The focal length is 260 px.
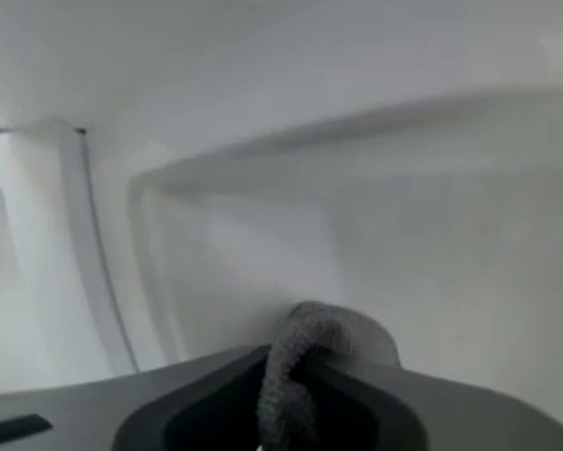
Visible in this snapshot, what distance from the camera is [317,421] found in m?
0.082

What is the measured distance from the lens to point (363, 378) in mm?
72

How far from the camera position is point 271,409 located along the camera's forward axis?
0.080 metres

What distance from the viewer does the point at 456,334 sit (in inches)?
6.06

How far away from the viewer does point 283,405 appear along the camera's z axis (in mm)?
81

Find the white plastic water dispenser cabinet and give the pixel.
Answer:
[497,215]

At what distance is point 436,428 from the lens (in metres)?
0.046

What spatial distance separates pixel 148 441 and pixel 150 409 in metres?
0.012

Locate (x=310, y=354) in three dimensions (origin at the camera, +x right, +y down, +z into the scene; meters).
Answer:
(0.011, 0.050, 0.092)

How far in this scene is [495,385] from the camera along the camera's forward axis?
14.6 centimetres

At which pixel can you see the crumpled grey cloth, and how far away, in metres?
(279,426), 0.079 metres

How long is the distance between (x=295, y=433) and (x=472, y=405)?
2.42 inches

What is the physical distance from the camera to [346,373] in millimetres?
76

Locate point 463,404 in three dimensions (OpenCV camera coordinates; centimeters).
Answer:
(4.9, 4.8, 5.2)
